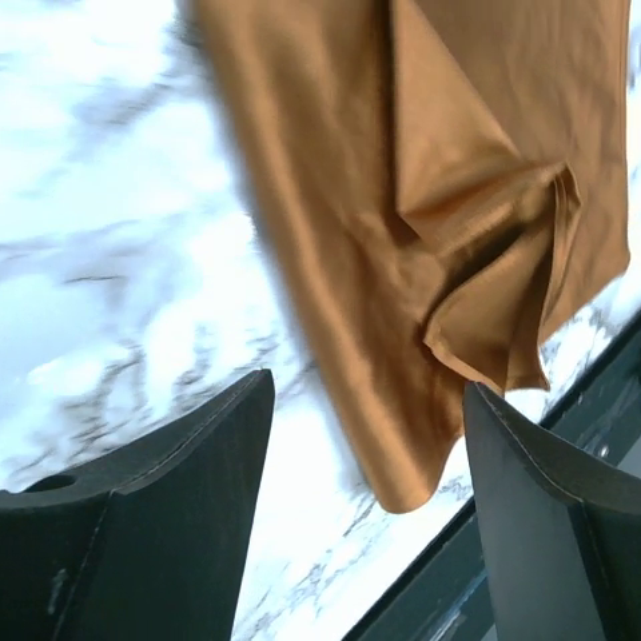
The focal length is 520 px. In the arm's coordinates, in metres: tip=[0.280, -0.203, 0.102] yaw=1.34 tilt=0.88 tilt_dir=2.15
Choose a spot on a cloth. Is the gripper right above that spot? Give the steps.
Cloth: pixel (433, 143)
Where the gripper would land: (237, 327)
Gap right in the picture ~ 0.103 m
Gap up in the picture ~ 0.074 m
Picture right, in the arm's axes = (cos(yaw), sin(yaw)) = (cos(1.34), sin(1.34)) = (0.229, 0.973)
Picture up, in the arm's axes = (-sin(yaw), cos(yaw)) = (-0.973, 0.229)
Move = gap right * picture right + gap up * picture up = 0.103 * (0.229, 0.973) + 0.074 * (-0.973, 0.229) = (-0.048, 0.117) m
Target = tip + move = (0.280, -0.203) + (-0.048, 0.117) = (0.232, -0.086) m
Distance to move = sqrt((-0.048)**2 + 0.117**2) = 0.126 m
Lined up (within 0.02 m)? 0.126 >= 0.02, so no
